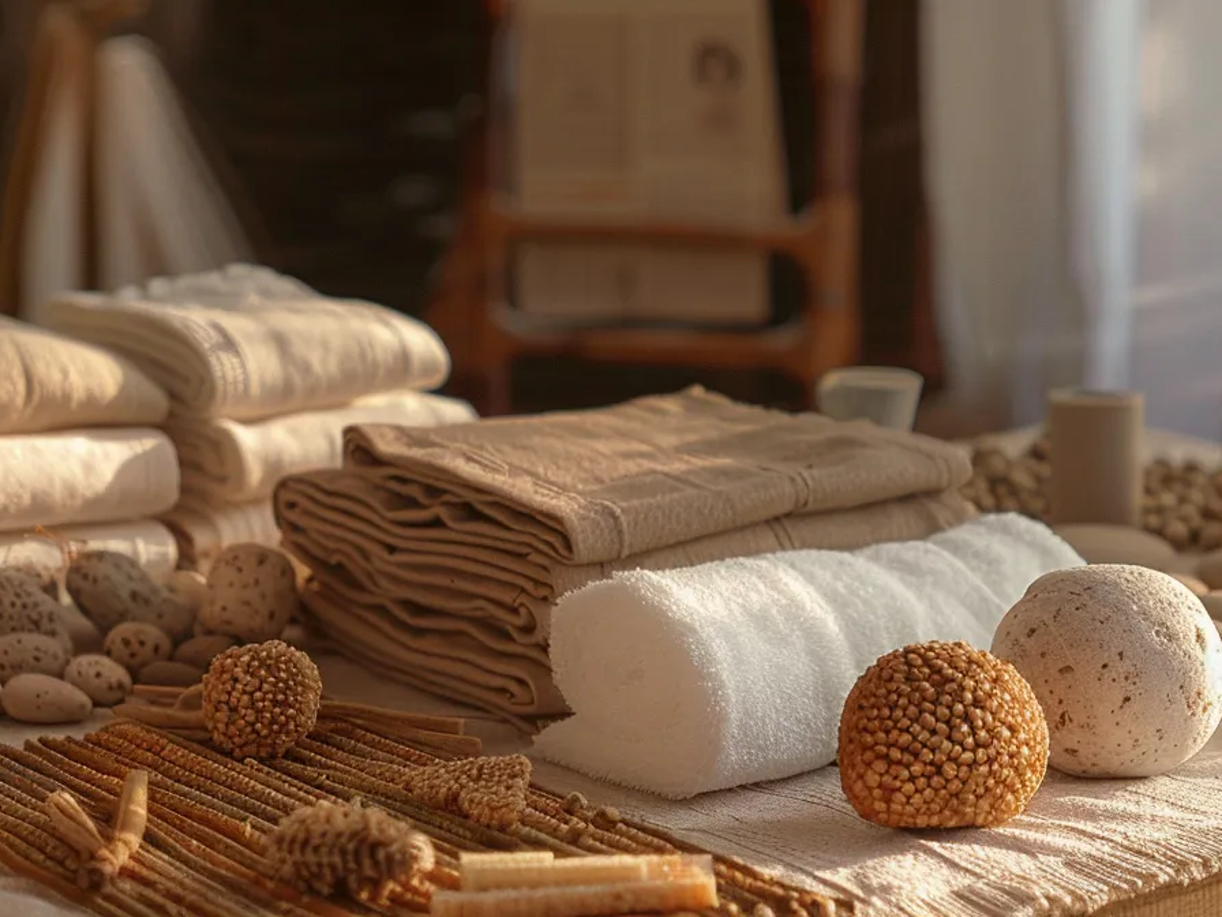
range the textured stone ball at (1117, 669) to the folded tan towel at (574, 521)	0.23 m.
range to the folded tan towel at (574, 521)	1.35 m.
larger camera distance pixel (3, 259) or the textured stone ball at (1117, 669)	Pixel (3, 259).
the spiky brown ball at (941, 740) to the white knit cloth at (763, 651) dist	0.11 m.
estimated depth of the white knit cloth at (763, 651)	1.29 m.
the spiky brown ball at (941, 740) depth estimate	1.20 m.
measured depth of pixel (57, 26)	2.24 m.
